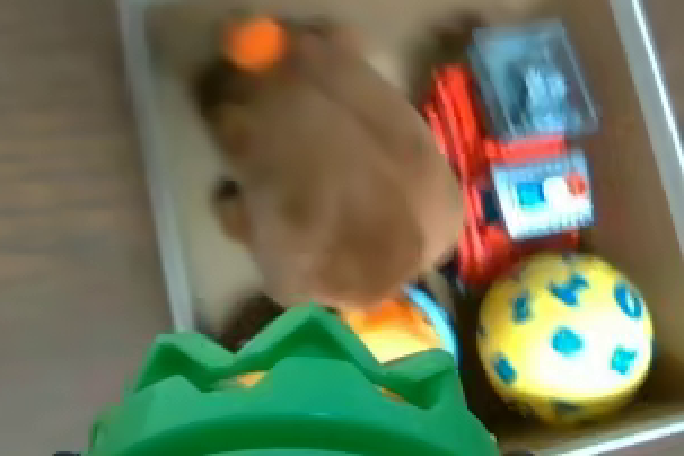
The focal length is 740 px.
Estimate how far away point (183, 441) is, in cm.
7.5
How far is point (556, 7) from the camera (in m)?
0.297
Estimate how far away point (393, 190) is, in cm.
26.2
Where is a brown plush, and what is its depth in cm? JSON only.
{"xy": [335, 199], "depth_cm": 26.3}
